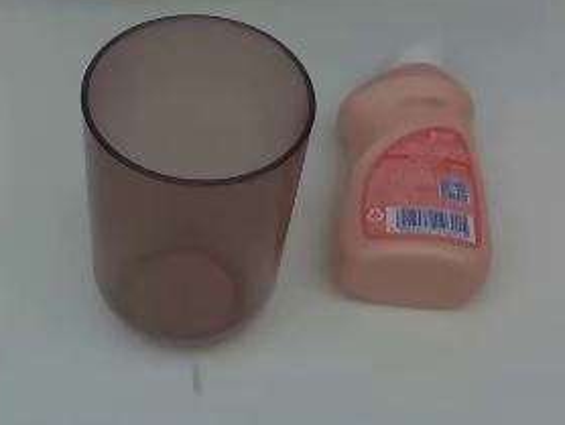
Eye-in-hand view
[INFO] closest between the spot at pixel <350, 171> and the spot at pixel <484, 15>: spot at pixel <350, 171>
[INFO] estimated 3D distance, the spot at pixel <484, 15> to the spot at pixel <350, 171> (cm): 13
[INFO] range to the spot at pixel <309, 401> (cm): 41
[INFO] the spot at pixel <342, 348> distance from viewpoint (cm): 43
